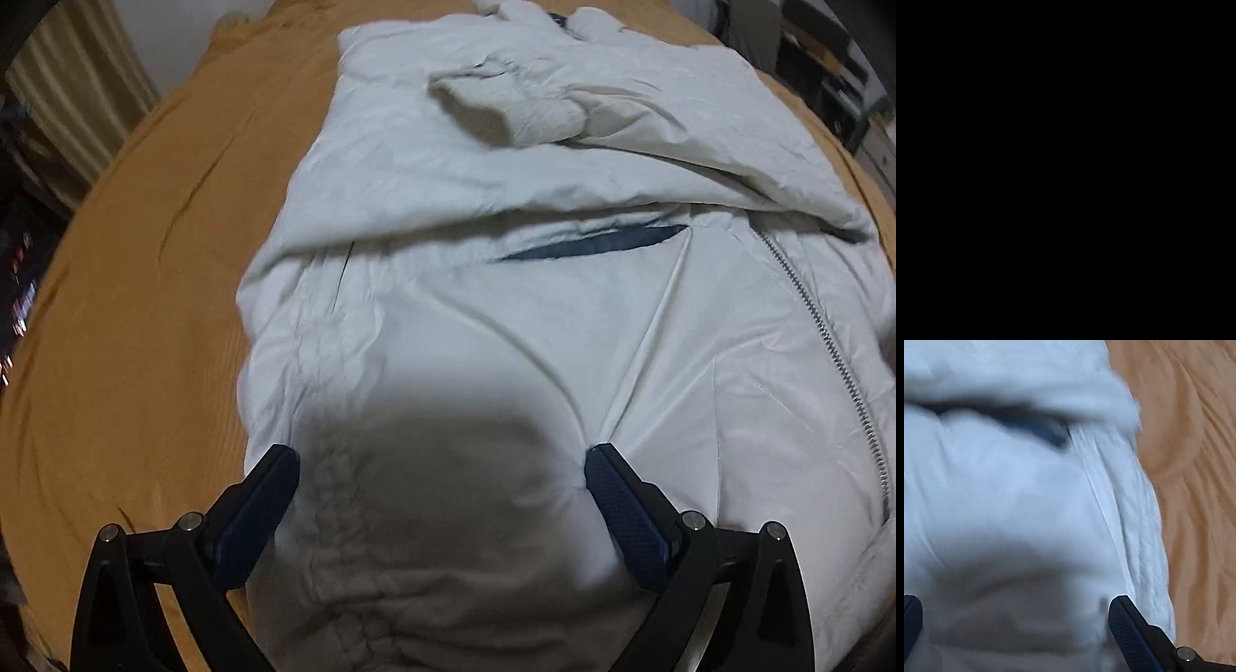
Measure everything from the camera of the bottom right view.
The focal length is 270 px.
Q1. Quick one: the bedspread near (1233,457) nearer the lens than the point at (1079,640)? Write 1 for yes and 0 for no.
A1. 0

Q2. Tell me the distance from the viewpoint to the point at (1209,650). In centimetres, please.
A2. I'd say 19.4 centimetres.

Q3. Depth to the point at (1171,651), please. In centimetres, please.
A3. Around 7.9 centimetres.

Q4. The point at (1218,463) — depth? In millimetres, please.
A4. 294 millimetres.

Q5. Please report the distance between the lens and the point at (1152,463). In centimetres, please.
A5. It's about 25.2 centimetres away.

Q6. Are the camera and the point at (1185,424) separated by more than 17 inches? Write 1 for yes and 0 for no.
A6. 0

